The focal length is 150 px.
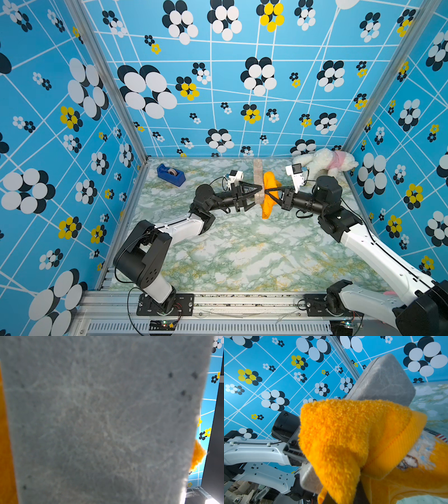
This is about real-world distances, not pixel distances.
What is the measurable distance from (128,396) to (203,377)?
25 mm

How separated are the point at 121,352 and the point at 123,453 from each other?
0.03 meters

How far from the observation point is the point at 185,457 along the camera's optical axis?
5.9cm

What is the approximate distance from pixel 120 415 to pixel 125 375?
1.2cm

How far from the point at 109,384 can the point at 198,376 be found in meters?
0.03

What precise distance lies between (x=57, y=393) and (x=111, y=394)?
0.060ft

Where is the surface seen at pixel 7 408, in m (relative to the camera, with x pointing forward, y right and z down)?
(0.051, -0.037, -0.004)

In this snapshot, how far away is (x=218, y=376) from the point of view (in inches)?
32.10

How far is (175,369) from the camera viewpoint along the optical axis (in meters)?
0.05

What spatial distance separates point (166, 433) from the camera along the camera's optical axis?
5.7 cm

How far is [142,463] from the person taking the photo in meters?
0.06

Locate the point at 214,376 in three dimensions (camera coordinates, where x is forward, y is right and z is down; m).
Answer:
(0.807, 0.482, -0.192)

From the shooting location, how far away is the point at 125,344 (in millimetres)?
51

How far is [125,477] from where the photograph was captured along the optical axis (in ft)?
0.19

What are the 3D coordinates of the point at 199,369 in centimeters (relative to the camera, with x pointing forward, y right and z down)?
(5.4, 2.8, -1.5)

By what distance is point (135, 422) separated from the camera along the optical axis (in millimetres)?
55

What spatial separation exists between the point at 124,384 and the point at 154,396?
11mm

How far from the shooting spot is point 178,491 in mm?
63
